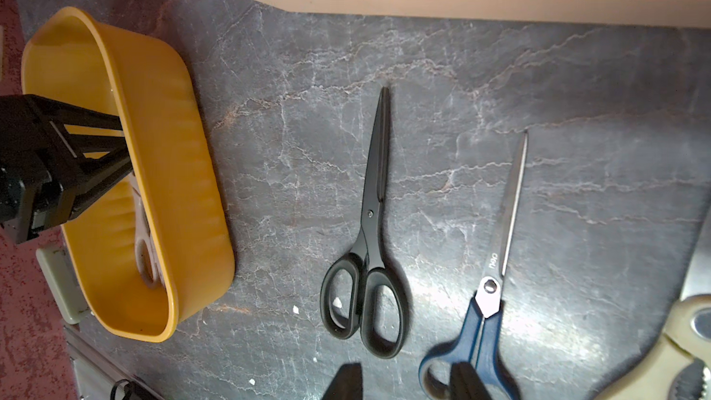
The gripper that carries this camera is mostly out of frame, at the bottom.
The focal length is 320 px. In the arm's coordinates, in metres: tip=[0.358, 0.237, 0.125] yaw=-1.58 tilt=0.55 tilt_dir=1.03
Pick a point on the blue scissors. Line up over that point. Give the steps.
Blue scissors: at (475, 347)
Where the gripper would land: (488, 261)
Gap right in the image ≈ -0.005 m
Gap up in the image ≈ -0.055 m
Image right, in the arm's axes = (cos(yaw), sin(yaw)) = (cos(-1.58), sin(-1.58)) = (-0.009, -1.000)
Image up, in the arm's axes = (-sin(yaw), cos(yaw)) = (1.000, -0.009)
Move = gap right × image right + gap up × image up = -0.005 × (-0.009, -1.000) + (-0.055) × (1.000, -0.009) = (-0.055, 0.005) m
New position = tip + move = (0.358, 0.237) + (-0.055, 0.005) = (0.303, 0.242) m
Distance to move = √((-0.055)² + 0.005²) = 0.055 m
Lined up to begin with (within 0.02 m)? 0.055 ≥ 0.02, so no
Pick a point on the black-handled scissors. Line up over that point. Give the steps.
Black-handled scissors: at (363, 263)
Where the gripper would land: (488, 261)
Gap right in the image ≈ -0.086 m
Gap up in the image ≈ -0.017 m
Image right, in the arm's axes = (cos(yaw), sin(yaw)) = (cos(-1.58), sin(-1.58)) = (-0.009, -1.000)
Image up, in the arm's axes = (-sin(yaw), cos(yaw)) = (1.000, -0.009)
Move = gap right × image right + gap up × image up = -0.086 × (-0.009, -1.000) + (-0.017) × (1.000, -0.009) = (-0.016, 0.086) m
New position = tip + move = (0.358, 0.237) + (-0.016, 0.086) = (0.342, 0.323) m
Distance to move = √((-0.016)² + 0.086²) = 0.087 m
Lined up to begin with (within 0.02 m)? 0.087 ≥ 0.02, so no
